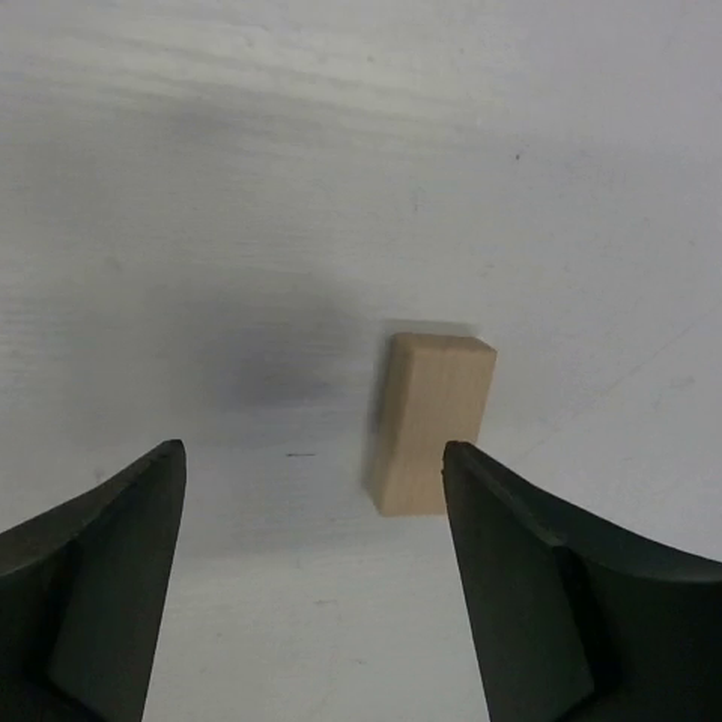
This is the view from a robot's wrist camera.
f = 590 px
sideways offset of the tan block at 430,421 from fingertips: 1.4 in right
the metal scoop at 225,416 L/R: no metal scoop in view
